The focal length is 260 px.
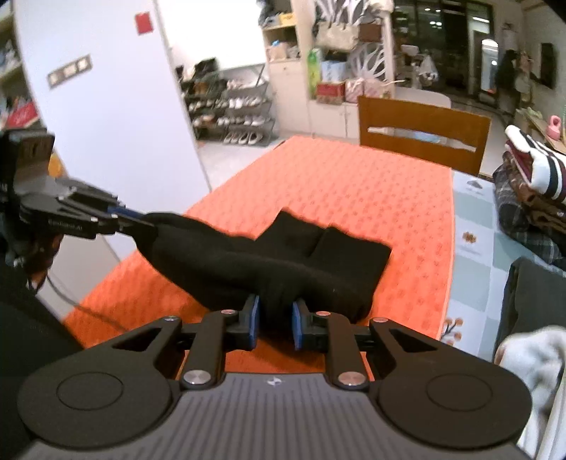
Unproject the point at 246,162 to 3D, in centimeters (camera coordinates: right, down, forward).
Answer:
(-29.0, -75.1, 247.1)

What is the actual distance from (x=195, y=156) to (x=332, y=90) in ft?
4.551

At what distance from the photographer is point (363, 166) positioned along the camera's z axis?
0.603 meters

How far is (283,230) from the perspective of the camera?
44.3 cm

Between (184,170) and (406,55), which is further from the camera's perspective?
(406,55)

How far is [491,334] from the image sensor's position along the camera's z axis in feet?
0.848

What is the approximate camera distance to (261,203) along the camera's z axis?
1.810ft

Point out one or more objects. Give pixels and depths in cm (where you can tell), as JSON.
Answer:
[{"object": "black garment", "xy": [248, 262]}, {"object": "white wall", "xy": [106, 106], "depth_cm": 112.2}]

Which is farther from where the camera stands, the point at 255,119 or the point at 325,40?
the point at 255,119

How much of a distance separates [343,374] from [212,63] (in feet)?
10.891

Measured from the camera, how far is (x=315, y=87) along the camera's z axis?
2.247 m

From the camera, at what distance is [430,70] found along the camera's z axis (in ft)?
8.135

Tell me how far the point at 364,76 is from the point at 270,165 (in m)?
2.183

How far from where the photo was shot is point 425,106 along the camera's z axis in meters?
0.629

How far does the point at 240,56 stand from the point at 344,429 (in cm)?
310.6

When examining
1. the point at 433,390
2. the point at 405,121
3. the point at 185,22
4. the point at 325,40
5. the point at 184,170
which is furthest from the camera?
the point at 185,22

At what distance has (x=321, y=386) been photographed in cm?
5.4

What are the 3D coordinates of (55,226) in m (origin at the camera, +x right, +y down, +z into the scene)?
(-0.177, -0.011, 0.157)
